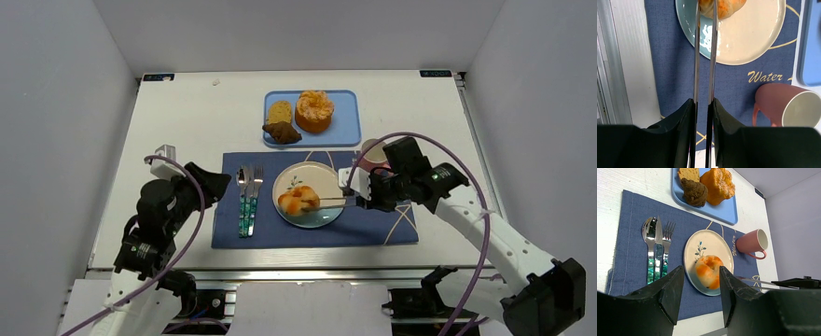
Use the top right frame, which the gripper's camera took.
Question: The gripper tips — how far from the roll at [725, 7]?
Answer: ~0.150 m.

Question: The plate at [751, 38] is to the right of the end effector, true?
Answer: Yes.

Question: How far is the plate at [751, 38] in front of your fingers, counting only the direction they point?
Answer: ~0.162 m.

